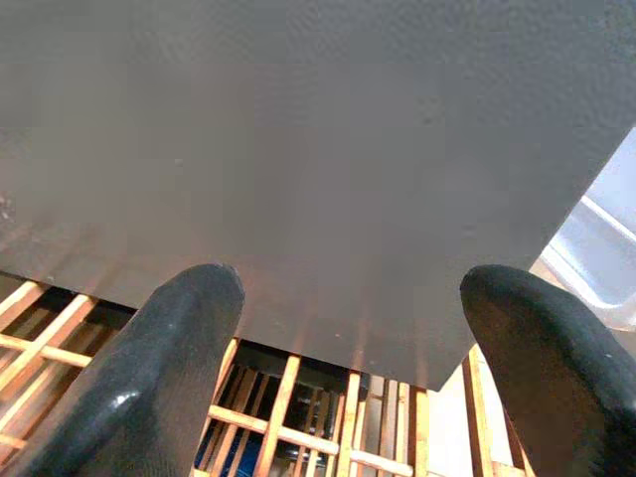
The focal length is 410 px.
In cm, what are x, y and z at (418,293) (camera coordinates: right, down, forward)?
(5.2, 2.7, 21.9)

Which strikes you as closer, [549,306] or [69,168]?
[549,306]

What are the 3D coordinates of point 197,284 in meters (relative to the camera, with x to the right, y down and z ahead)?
(-0.025, 0.008, 0.081)

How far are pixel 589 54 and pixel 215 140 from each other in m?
0.147

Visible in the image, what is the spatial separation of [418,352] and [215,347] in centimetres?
19.4

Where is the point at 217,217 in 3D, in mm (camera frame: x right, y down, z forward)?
(-55, -14, 208)

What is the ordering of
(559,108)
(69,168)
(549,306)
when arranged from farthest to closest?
1. (69,168)
2. (559,108)
3. (549,306)

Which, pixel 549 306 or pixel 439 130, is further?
pixel 439 130

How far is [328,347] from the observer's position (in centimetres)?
26.4

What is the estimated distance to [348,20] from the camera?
14.2 cm

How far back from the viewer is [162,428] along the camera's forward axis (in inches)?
2.38

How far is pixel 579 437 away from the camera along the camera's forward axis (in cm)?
6.2

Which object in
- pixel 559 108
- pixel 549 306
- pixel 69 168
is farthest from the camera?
pixel 69 168

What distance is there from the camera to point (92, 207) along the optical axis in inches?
8.65

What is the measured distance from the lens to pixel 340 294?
230mm

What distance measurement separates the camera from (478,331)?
0.312 feet

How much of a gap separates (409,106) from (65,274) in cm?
24.2

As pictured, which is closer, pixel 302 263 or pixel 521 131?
pixel 521 131

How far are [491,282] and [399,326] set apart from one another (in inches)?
6.10

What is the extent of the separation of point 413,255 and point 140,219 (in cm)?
14.7

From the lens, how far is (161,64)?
0.163m

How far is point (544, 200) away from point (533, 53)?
0.203 feet

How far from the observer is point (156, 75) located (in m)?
0.166
